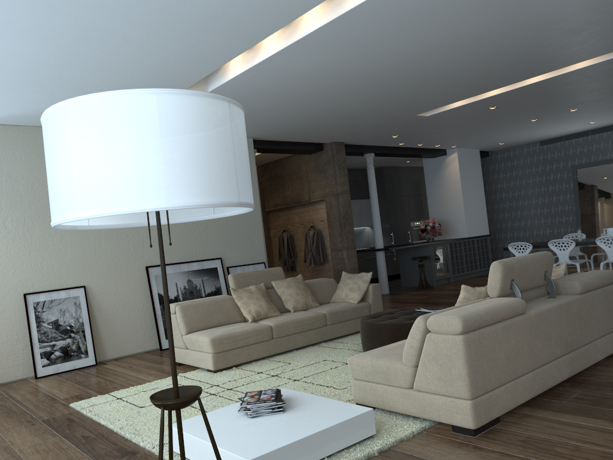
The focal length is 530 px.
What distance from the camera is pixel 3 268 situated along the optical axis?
20.1 feet

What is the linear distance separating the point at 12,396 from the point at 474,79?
20.6 feet

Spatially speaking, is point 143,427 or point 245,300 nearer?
point 143,427

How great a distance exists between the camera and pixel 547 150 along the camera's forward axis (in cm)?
1241

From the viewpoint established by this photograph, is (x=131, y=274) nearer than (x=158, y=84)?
No

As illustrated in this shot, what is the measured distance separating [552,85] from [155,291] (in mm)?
6139

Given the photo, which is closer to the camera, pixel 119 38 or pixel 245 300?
pixel 119 38

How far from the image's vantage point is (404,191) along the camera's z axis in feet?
47.1

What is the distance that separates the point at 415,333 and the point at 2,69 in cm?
409

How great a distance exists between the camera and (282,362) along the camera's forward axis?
5452 mm

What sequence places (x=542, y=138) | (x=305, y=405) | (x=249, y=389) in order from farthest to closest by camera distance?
(x=542, y=138) → (x=249, y=389) → (x=305, y=405)

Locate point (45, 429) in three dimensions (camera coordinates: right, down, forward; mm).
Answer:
(-2022, 1545, 4108)

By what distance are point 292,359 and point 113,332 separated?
2693 mm

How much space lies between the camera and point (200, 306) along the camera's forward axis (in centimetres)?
594

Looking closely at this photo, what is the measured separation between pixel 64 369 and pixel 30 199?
2.07 metres

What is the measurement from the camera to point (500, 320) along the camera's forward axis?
3.31 metres

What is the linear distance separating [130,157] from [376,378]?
2.56m

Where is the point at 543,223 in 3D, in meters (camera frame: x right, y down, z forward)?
(5.63, -0.15, 12.59)

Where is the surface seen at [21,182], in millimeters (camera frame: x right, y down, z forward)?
(-3404, -568, 6336)

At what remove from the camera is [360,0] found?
13.4 feet

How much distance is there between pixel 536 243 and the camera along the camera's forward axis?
999cm

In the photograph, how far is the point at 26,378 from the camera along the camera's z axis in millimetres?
6192

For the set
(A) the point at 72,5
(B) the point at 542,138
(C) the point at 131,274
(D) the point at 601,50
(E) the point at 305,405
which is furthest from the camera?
(B) the point at 542,138
